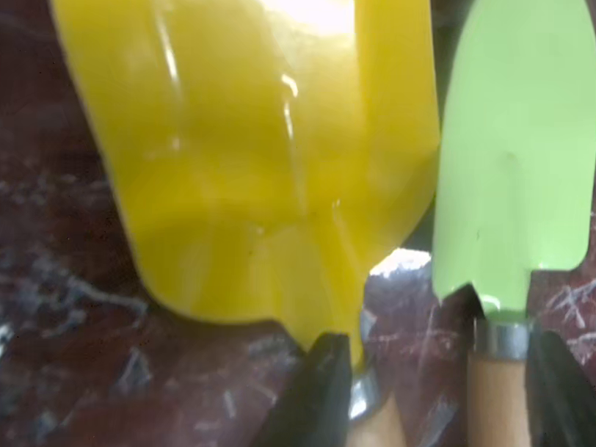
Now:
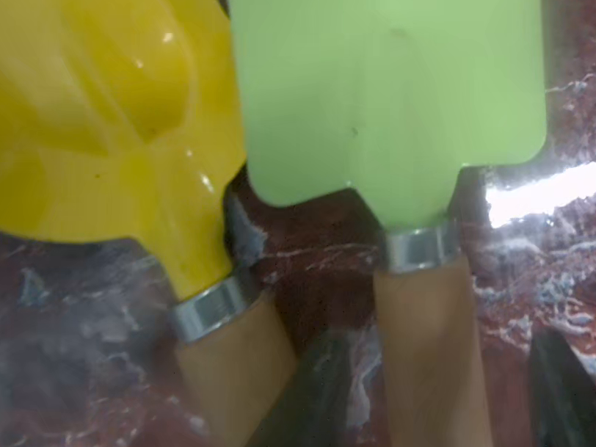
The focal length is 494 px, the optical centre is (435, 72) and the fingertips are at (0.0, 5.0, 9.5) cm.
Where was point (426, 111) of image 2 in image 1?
[523, 224]
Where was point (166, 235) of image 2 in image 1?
[325, 318]
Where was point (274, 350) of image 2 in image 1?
[399, 430]
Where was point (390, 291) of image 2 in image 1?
[499, 375]
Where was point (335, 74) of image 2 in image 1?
[472, 186]
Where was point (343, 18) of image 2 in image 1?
[482, 140]
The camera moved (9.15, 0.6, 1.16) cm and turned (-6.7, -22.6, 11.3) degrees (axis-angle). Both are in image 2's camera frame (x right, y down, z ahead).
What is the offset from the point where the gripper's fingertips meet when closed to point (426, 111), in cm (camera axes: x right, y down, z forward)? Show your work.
Same point in image 1: (523, 224)
Lens distortion: small
Without the rotation = (523, 224) rotated by (6.7, 22.6, -11.3) degrees = (774, 139)
Disparity in x = 774 - 426 = 348 px
Pixels from centre = 774 - 435 = 339 px
Depth = (focal length * move right - pixels from centre * move ahead) / disparity = (494 * 9.15 - 339 * 1.16) / 348 = (4520.1 - 393.24) / 348 = 4126.86 / 348 = 11.9 cm
Right of the camera = (x - centre x) * depth / focal length = (426 - 435) * 11.9 / 494 = -0.2 cm
Down from the camera = (y - centre y) * depth / focal length = (111 - 72) * 11.9 / 494 = 0.9 cm
Offset = (right, down, depth) - fingertips = (-0.2, 0.9, 11.9) - (0.0, 5.0, 9.5) = (-0.2, -4.1, 2.4) cm
Between the fingers? no
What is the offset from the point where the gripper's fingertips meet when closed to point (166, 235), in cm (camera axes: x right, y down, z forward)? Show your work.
Same point in image 1: (325, 318)
Lens distortion: small
Without the rotation = (325, 318) rotated by (6.7, 22.6, -11.3) degrees = (565, 248)
Disparity in x = 565 - 166 = 399 px
Pixels from centre = 565 - 435 = 130 px
Depth = (focal length * move right - pixels from centre * move ahead) / disparity = (494 * 9.15 - 130 * 1.16) / 399 = (4520.1 - 150.8) / 399 = 4369.3 / 399 = 11.0 cm
Right of the camera ≈ -6.0 cm
Down from the camera ≈ 3.4 cm
Offset = (right, down, depth) - fingertips = (-6.0, 3.4, 11.0) - (0.0, 5.0, 9.5) = (-6.0, -1.6, 1.5) cm
Between the fingers? no
